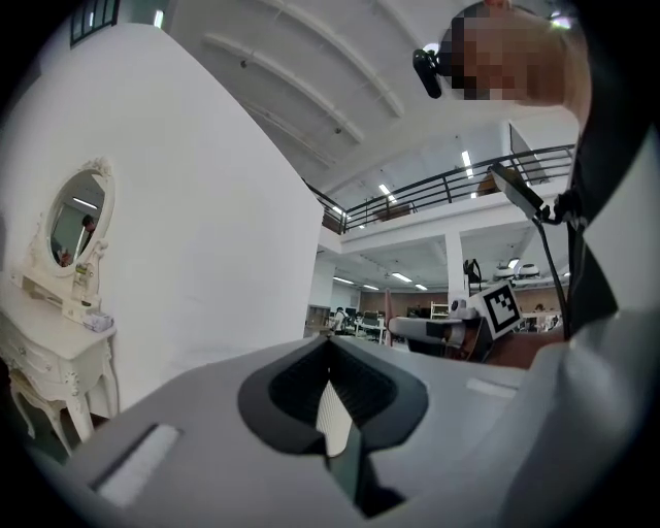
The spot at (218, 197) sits 0.82 m from the camera.
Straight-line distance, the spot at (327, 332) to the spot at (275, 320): 3.85 m.
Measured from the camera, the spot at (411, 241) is 2.50 m away.
